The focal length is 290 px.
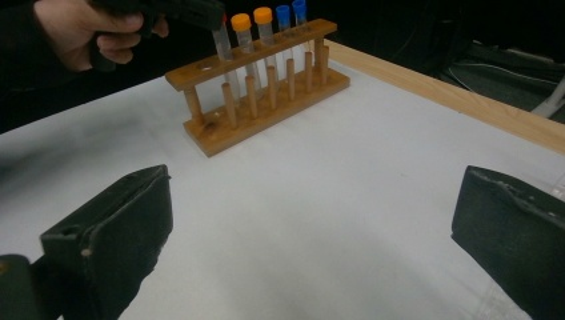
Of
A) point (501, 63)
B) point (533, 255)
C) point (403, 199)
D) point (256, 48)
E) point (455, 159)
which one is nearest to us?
point (533, 255)

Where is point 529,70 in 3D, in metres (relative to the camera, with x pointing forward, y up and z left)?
(1.610, 0.501, -1.387)

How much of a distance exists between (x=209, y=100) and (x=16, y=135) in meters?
0.268

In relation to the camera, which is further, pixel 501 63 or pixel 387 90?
pixel 501 63

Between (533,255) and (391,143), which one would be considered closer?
(533,255)

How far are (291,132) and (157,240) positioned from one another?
298 mm

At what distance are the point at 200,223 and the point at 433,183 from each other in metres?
0.236

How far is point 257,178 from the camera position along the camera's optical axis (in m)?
0.316

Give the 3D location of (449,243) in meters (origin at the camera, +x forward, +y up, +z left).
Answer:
(0.245, -0.071, -0.143)

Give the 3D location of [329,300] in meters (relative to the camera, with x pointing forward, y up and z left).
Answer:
(0.219, -0.107, -0.036)

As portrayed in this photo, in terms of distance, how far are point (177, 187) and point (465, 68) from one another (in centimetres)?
188.9

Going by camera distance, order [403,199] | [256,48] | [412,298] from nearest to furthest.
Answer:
[412,298], [403,199], [256,48]

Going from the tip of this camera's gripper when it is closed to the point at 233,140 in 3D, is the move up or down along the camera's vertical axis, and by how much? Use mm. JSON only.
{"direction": "up", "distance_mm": 29}

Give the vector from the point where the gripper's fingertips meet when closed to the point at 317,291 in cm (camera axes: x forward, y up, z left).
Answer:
(11.2, -9.6, -1.9)

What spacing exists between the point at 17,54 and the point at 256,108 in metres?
0.243

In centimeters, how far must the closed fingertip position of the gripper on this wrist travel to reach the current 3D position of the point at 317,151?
23.0

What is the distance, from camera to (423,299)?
215 mm

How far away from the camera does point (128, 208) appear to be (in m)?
0.067

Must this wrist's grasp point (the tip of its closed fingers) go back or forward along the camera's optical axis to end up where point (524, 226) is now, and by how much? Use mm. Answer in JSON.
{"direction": "back", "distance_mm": 46}

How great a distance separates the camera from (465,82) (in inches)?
61.67

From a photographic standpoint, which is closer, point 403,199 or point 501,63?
point 403,199

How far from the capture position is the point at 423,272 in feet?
0.750

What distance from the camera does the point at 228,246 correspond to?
0.258 m

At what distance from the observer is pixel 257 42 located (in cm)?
36.9

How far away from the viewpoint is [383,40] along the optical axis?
1.465m

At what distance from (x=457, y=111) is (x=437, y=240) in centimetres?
24.4

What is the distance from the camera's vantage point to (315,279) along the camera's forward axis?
0.231 metres
